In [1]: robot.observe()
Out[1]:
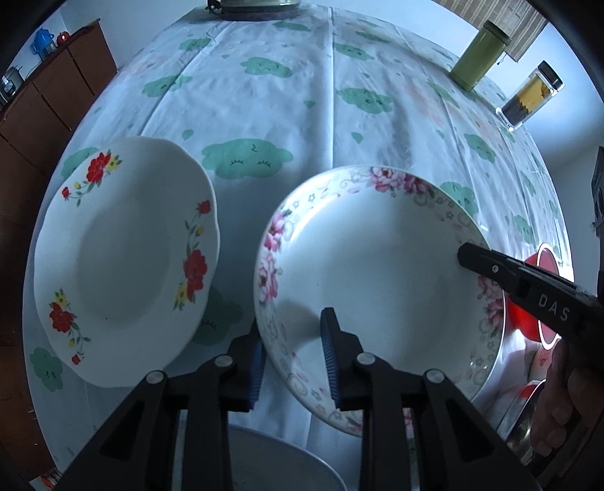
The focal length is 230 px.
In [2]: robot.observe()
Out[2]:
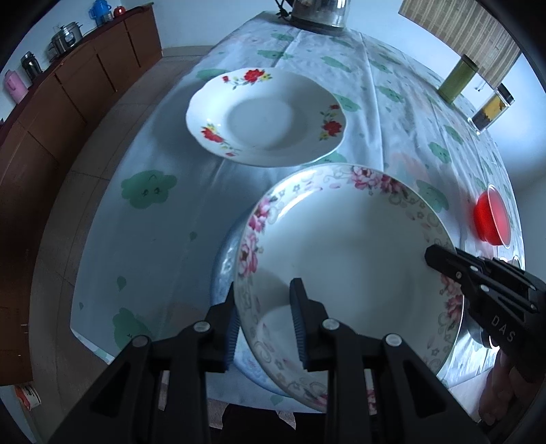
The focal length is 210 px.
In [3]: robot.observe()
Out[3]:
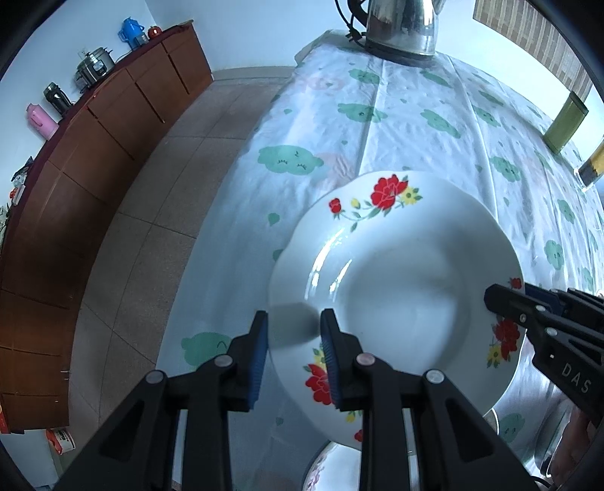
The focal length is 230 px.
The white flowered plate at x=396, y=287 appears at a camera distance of 13.8 cm.
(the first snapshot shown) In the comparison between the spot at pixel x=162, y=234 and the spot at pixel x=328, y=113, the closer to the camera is the spot at pixel x=162, y=234.
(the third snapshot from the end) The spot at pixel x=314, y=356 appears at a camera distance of 11.8 cm.
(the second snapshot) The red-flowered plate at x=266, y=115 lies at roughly 22.3 cm from the camera.
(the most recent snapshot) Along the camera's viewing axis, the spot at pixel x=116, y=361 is 98.9 cm out.
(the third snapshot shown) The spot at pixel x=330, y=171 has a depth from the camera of 22.4 cm.
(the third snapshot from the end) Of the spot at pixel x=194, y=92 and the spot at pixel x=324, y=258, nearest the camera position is the spot at pixel x=324, y=258.
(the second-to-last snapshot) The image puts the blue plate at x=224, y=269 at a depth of 13.8 cm.
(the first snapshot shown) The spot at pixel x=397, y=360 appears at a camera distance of 13.1 cm.
